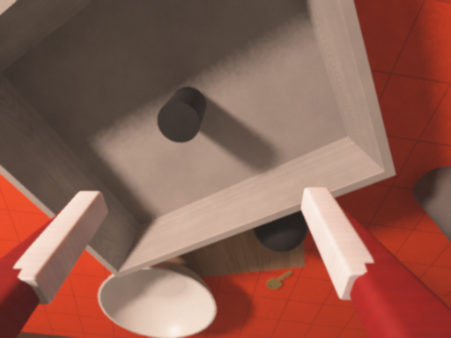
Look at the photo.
How far is the bowl at (158, 301) from my fingertips?
A: 34 cm
B: 16 cm
A
Is the fingertip distance to the cylinder at (182, 114) shorter than 20 cm?
A: No
B: Yes
B
Estimate the sideways and vertical offset of the ball at (283, 232) from the gripper's line of sight.
A: 6 cm to the right, 10 cm down
B: 6 cm to the left, 10 cm down
C: 6 cm to the right, 10 cm up
D: 6 cm to the left, 10 cm up
A
How far should the hand move laterally to line up with the bin at (247, 142)?
A: 3 cm to the left
B: 3 cm to the right
B
How far do you have to raise or lower the gripper, in its own frame, to point straight at the key at (277, 281)?
A: 24 cm up
B: 24 cm down
B
Where is the key at (277, 281) left-right relative to the gripper fingers, and how far?
A: 8 cm to the left
B: 8 cm to the right
B
What move do the gripper fingers need, in their own frame, to reach the point at (195, 118), in centimeters? Round it.
1 cm to the left, 1 cm up, 9 cm forward
What lateral correction lines the TCP up with the point at (4, 11)?
A: 11 cm to the right
B: 11 cm to the left
B
